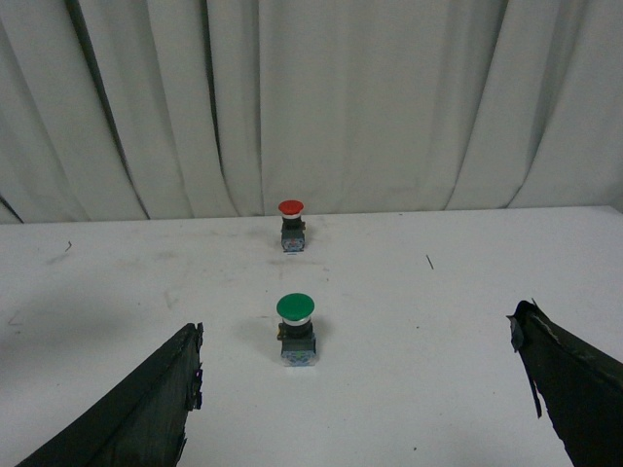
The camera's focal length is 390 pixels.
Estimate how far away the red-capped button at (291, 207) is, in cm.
56.2
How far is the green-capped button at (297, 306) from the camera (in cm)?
39.0
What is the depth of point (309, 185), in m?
0.674
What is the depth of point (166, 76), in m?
0.544
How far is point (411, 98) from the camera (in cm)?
58.4
